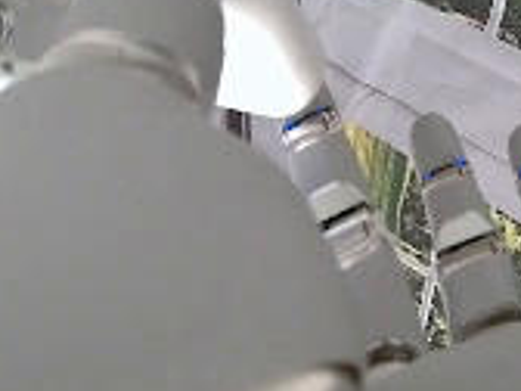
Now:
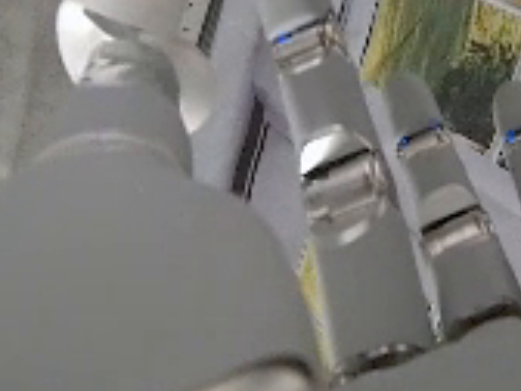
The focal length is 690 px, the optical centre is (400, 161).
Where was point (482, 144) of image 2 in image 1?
[477, 17]
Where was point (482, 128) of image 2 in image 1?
[477, 4]
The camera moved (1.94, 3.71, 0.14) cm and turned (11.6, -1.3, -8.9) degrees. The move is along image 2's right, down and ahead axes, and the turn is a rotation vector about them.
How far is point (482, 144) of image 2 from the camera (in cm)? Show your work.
In image 1: (477, 17)
Lens distortion: small, but non-square pixels can throw off triangulation
Depth ≈ 63.9 cm
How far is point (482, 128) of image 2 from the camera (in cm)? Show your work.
In image 1: (477, 4)
Lens distortion: small, but non-square pixels can throw off triangulation
Depth ≈ 63.9 cm
